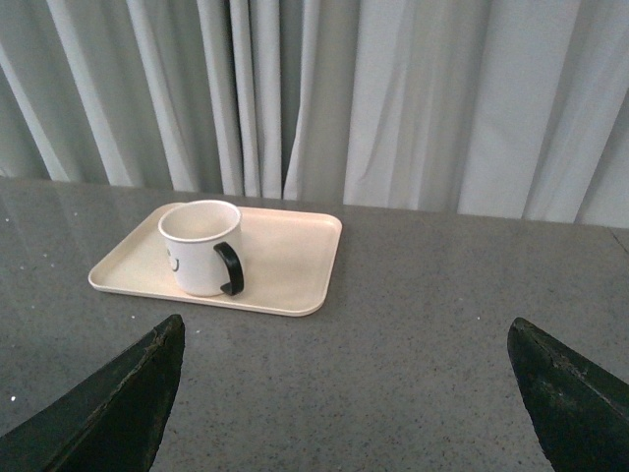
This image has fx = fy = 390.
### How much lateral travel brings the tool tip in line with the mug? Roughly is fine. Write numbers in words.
left: one hundred thirty-four millimetres

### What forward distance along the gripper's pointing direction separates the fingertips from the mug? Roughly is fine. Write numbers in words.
two hundred ninety-four millimetres

